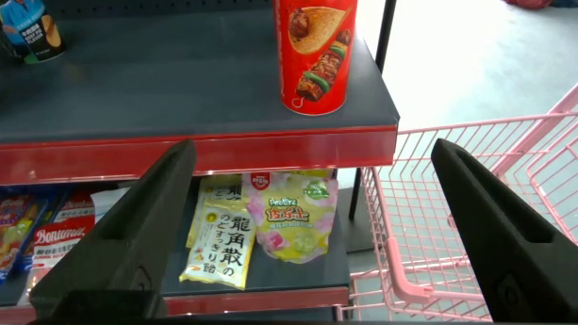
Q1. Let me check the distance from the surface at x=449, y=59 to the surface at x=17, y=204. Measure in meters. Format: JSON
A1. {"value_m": 2.427}

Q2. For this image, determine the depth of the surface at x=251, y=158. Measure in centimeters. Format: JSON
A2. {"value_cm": 29.4}

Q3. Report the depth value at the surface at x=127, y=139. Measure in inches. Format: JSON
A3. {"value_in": 11.0}

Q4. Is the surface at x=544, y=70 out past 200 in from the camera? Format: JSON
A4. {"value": false}

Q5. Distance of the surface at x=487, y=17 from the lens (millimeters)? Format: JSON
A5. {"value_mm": 2502}

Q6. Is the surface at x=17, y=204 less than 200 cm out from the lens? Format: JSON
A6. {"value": true}

